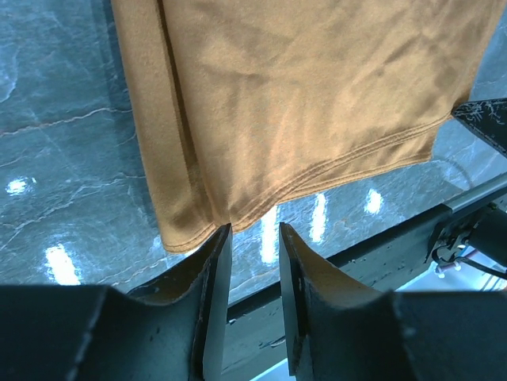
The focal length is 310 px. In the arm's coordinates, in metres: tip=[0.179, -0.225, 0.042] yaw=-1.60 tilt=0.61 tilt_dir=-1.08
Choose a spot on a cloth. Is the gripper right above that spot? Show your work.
Cloth: at (268, 102)
Spot straight below the gripper: (227, 200)
Offset right in the image ≈ 0.028 m
Offset up in the image ≈ 0.048 m
Image right, in the arm's axes = (cos(yaw), sin(yaw)) = (cos(-1.60), sin(-1.60)) = (-0.029, -1.000)
Image up, in the arm's axes = (-sin(yaw), cos(yaw)) = (1.000, -0.029)
Move = offset right * image right + offset up * image up = 0.028 * (-0.029, -1.000) + 0.048 * (1.000, -0.029) = (0.047, -0.029) m
New position = tip + move = (0.179, -0.225) + (0.047, -0.029) = (0.226, -0.254) m
Distance to move = sqrt(0.047^2 + (-0.029)^2) = 0.055 m
Lined up (within 0.02 m)? 0.055 >= 0.02, so no
